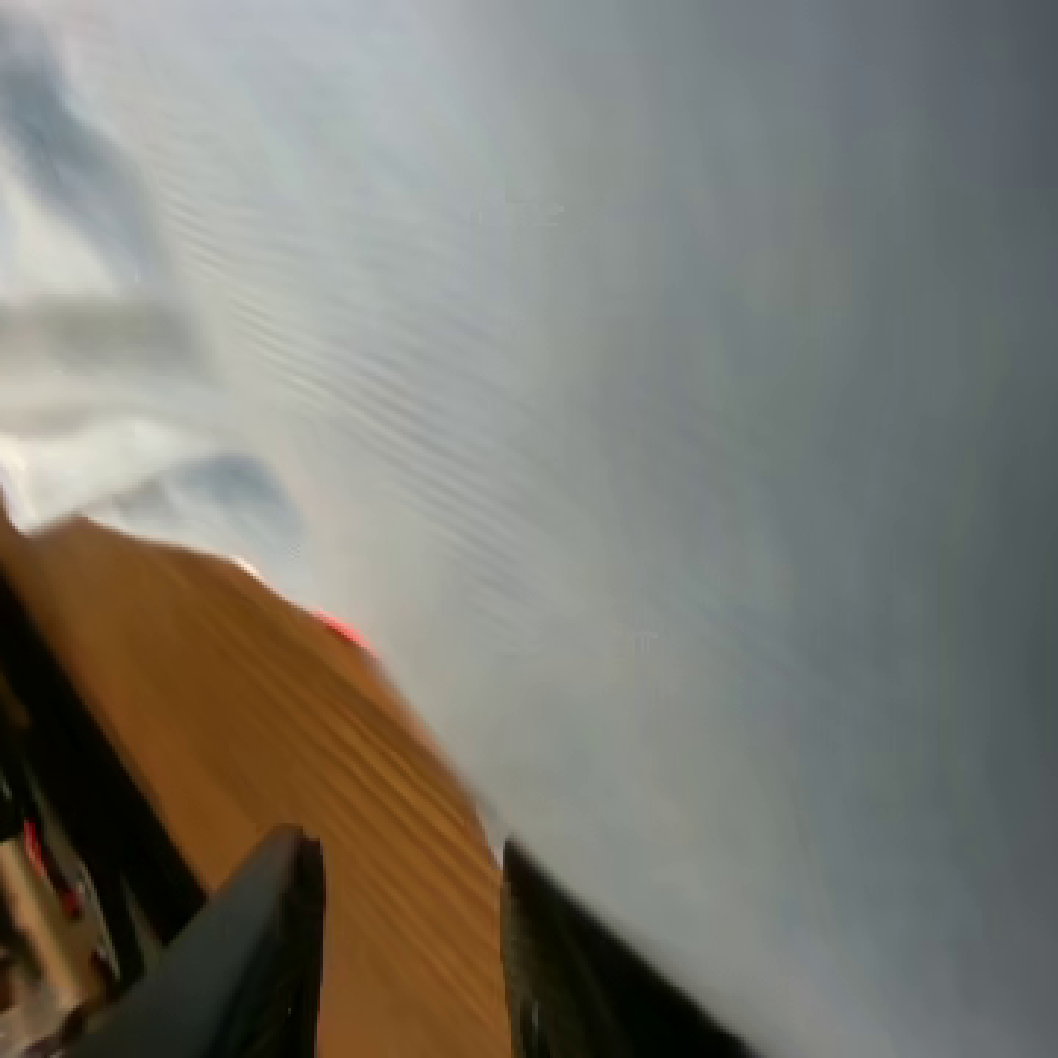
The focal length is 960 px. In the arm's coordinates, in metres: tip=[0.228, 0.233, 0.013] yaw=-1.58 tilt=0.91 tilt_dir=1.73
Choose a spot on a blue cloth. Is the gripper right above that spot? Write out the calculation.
Blue cloth: at (800, 442)
Where the gripper would land: (597, 752)
Error right in the image ≈ 0.016 m
Error up in the image ≈ 0.046 m
Image right, in the arm's axes = (cos(yaw), sin(yaw)) = (cos(-1.58), sin(-1.58)) = (-0.009, -1.000)
Image up, in the arm's axes = (-sin(yaw), cos(yaw)) = (1.000, -0.009)
Move = error right * image right + error up * image up = 0.016 * (-0.009, -1.000) + 0.046 * (1.000, -0.009) = (0.046, -0.016) m
Target = tip + move = (0.228, 0.233) + (0.046, -0.016) = (0.274, 0.217) m
Distance to move = sqrt(0.046^2 + (-0.016)^2) = 0.049 m
Lined up (within 0.02 m)? 0.049 >= 0.02, so no
